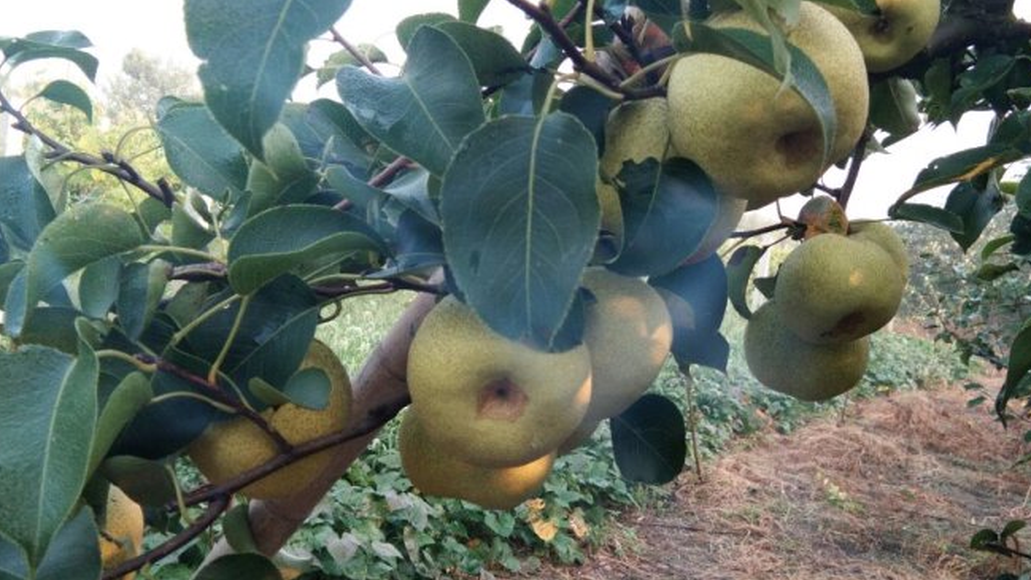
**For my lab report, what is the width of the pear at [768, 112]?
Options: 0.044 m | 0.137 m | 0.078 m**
0.078 m

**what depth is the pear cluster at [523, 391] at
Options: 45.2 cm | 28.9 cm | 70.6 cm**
45.2 cm

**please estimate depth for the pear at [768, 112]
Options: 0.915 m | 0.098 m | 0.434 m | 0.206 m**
0.434 m

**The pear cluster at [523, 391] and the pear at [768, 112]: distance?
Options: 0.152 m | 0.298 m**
0.152 m

